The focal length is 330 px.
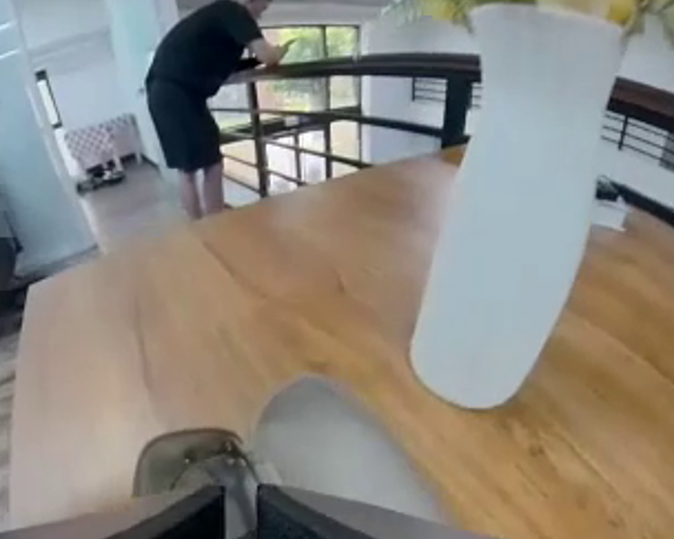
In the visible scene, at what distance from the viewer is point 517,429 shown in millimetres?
224

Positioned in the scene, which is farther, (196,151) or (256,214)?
(196,151)

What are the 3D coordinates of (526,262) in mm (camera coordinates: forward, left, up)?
(171, -98, 5)

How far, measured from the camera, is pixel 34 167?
1675mm

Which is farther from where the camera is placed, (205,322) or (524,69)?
(205,322)

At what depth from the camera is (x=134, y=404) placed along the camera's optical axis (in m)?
0.224

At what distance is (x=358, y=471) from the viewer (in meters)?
0.174

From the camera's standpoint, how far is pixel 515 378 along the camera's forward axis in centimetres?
20.8

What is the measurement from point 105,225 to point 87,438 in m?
3.083

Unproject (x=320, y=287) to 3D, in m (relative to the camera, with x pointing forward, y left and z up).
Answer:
(0.360, 0.017, -0.019)

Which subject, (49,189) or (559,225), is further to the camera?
(49,189)

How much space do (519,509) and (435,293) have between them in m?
0.148

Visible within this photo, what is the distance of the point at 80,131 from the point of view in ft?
10.880

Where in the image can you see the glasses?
[191, 466]

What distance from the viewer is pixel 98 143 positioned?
353.1cm

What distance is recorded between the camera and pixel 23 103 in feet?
4.904

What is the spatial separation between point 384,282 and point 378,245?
0.082m

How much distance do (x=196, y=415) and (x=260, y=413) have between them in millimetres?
50

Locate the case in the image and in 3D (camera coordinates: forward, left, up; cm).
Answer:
(342, 442), at (18.7, -0.7, -10.3)
